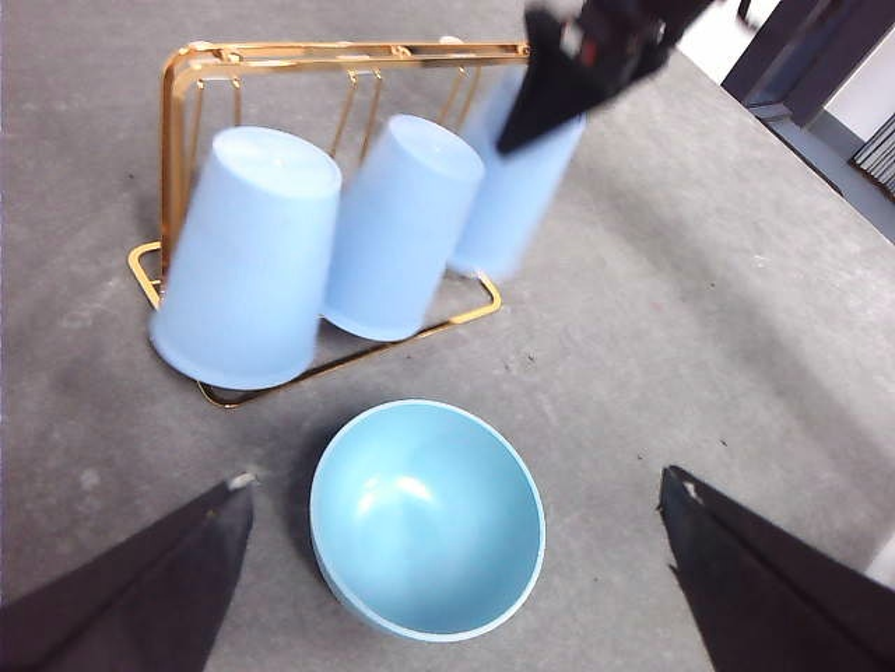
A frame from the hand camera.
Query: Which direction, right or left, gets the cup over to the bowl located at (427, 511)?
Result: right
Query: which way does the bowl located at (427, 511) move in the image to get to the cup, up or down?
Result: up
